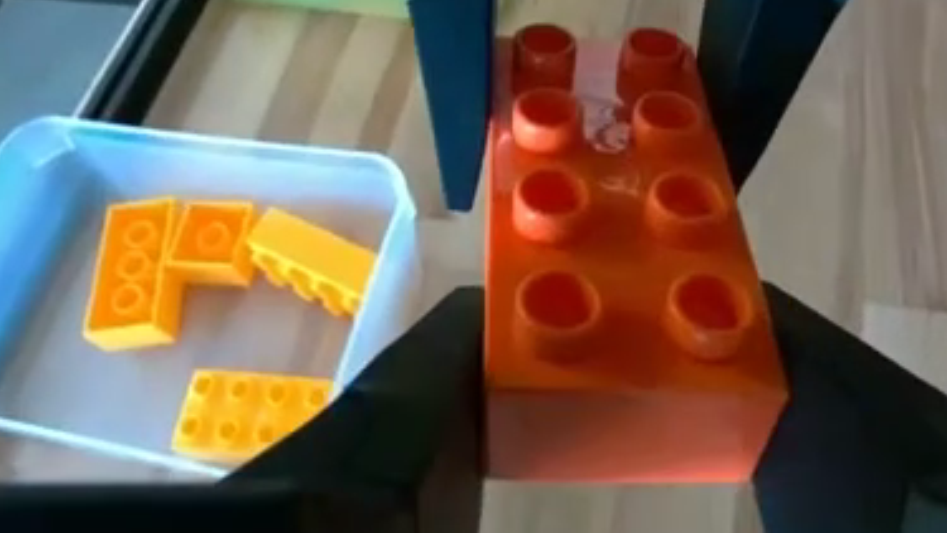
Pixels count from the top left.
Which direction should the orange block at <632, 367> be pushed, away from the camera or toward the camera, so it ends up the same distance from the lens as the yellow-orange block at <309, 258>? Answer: Away from the camera
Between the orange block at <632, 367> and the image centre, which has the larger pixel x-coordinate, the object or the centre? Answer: The object
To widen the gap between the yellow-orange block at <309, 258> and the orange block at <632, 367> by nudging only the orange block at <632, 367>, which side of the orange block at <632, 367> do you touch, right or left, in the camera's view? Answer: Left
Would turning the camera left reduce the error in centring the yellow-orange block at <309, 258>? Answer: Yes
